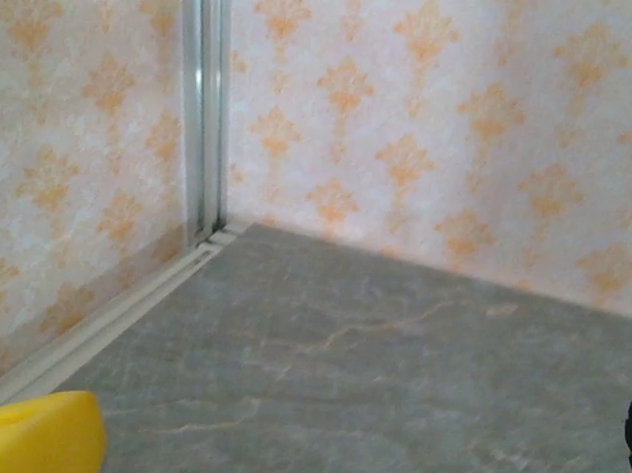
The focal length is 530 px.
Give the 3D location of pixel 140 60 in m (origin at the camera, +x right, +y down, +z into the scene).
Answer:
(-0.156, -0.158, 0.481)

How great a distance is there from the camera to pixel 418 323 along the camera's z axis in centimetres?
45.1

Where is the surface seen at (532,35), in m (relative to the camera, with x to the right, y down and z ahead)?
(0.186, -0.173, 0.438)

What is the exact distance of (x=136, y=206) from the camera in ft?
1.75

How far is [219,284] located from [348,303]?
11.6cm

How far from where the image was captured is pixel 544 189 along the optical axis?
48.2 centimetres

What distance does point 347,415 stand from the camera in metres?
0.36

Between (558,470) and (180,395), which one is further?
(180,395)

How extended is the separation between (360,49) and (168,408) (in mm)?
354

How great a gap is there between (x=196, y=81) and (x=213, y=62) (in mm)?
26

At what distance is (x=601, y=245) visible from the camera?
1.577 feet

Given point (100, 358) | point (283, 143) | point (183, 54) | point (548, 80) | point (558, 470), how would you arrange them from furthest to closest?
1. point (283, 143)
2. point (183, 54)
3. point (548, 80)
4. point (100, 358)
5. point (558, 470)

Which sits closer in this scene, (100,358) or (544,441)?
(544,441)

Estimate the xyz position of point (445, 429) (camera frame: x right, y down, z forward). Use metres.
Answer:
(0.086, 0.127, 0.349)

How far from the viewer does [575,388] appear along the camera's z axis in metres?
0.39

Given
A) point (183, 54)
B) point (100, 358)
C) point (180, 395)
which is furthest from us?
point (183, 54)

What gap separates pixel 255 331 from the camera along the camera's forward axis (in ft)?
1.40

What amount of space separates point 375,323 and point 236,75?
30.1 centimetres

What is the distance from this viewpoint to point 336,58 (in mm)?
514

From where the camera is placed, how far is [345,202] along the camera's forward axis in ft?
1.86

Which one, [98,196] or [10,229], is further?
[98,196]

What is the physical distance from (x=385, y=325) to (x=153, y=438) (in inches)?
7.85

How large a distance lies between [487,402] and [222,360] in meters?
0.19
